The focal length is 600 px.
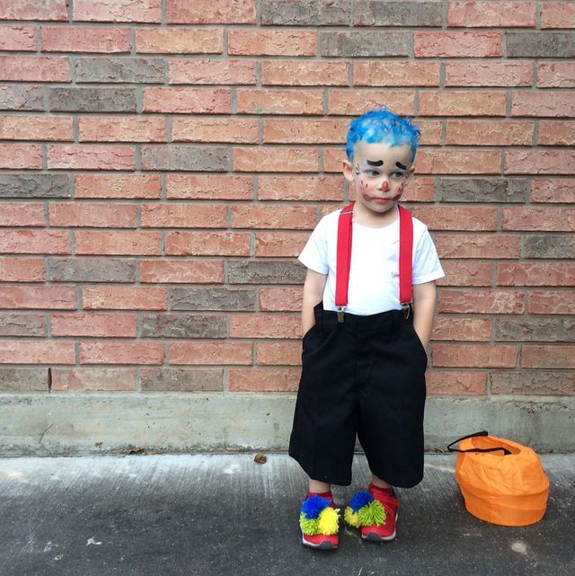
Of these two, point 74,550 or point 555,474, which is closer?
point 74,550

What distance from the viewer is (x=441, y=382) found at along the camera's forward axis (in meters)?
3.15

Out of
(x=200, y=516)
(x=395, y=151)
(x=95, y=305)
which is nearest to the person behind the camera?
(x=395, y=151)

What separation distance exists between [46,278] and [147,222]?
23.2 inches

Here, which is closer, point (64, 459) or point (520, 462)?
point (520, 462)

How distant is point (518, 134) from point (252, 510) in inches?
85.9

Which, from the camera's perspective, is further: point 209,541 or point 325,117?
point 325,117

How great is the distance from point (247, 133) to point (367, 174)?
0.93 metres

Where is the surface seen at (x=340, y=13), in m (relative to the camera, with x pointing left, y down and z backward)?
(-0.25, -1.31, -2.88)

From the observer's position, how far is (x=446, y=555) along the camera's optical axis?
7.74 ft

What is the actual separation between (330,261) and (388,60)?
1182 mm

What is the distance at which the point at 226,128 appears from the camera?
2.96 m

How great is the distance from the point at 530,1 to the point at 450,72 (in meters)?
0.49

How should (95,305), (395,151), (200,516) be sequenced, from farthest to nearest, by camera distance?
(95,305)
(200,516)
(395,151)

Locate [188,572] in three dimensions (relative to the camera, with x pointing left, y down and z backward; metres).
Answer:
(0.37, 1.05, -2.24)

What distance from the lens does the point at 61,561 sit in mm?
2299

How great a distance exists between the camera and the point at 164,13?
9.44 feet

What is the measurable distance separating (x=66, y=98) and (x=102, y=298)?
993 mm

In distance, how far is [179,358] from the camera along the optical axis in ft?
10.3

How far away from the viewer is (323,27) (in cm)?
289

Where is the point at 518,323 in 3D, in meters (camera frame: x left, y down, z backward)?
(-1.19, 0.18, -3.10)

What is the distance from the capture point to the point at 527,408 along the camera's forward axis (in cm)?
315

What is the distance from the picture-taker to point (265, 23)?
2.88m
